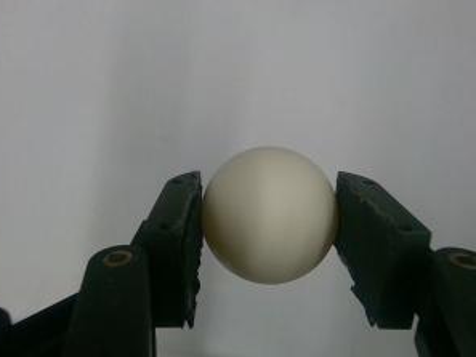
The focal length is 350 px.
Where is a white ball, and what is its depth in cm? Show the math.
Pixel: (270, 205)
Edges: (202, 215), (337, 215)
Size in pixels = 337 - 202 = 135 px
Physical size ≈ 3.3 cm
Depth = focal length · physical size / size in pixels = 350 · 3.3 / 135 = 8.6 cm
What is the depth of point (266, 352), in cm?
27.1
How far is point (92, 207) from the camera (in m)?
0.296
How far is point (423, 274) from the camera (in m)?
0.064
